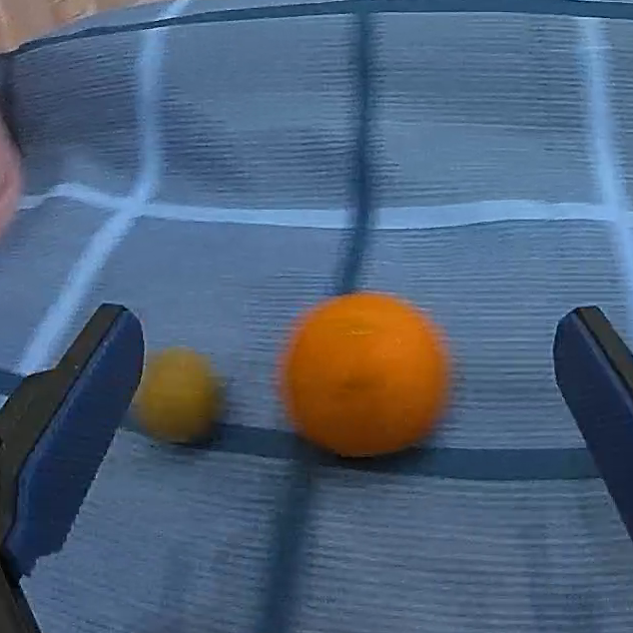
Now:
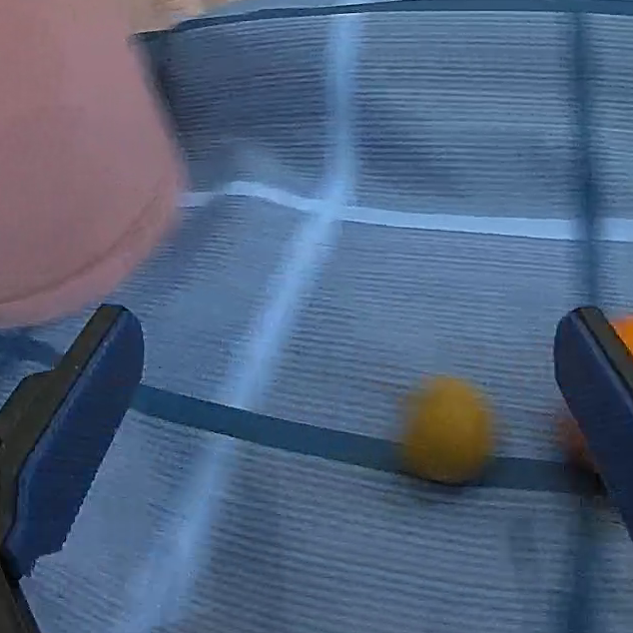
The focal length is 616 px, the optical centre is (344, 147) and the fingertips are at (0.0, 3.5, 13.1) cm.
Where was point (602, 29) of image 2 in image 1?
[389, 27]
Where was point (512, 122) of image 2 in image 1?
[299, 120]
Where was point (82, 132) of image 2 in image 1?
out of view
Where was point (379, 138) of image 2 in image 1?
[181, 140]
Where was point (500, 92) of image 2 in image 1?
[290, 92]
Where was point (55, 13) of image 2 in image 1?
out of view
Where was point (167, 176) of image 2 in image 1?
[6, 183]
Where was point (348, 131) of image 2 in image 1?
[155, 135]
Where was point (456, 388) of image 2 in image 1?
[190, 360]
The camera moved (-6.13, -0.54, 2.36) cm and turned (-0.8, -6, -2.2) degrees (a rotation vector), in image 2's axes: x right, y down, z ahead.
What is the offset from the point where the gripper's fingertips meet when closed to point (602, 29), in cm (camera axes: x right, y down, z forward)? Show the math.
In image 1: (389, 27)
Lens distortion: too large to triangulate
Estimated depth ≈ 24.9 cm
Right of the camera ≈ 11.3 cm
Down from the camera ≈ -5.2 cm
From the fingertips = (right, down, depth) - fingertips = (11.3, -5.2, 24.9) - (0.0, 3.5, 13.1) = (11.3, -8.7, 11.8) cm
Would the fingertips close on that exact spot? no
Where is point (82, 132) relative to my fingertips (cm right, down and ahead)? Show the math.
In image 1: out of view, so can't triangulate
Estimated depth ≈ 20.8 cm
Right of the camera ≈ -9.4 cm
Down from the camera ≈ -0.5 cm
From the fingertips = (right, down, depth) - fingertips = (-9.4, -0.5, 20.8) - (0.0, 3.5, 13.1) = (-9.4, -4.0, 7.7) cm
Would the fingertips close on that exact spot? no
